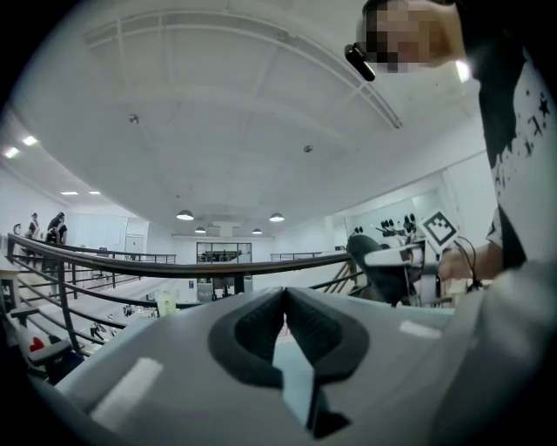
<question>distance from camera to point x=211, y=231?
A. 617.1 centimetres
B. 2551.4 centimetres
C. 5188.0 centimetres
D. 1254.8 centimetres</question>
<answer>A</answer>
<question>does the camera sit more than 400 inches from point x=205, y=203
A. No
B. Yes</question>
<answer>A</answer>
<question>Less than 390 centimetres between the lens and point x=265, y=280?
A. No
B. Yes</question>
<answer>A</answer>
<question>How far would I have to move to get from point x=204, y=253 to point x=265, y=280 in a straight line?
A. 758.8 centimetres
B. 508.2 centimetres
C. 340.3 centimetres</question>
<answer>C</answer>
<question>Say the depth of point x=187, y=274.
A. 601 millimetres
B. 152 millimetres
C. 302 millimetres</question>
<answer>A</answer>
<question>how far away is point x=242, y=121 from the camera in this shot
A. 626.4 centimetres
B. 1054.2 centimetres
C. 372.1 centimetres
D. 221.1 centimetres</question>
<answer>D</answer>
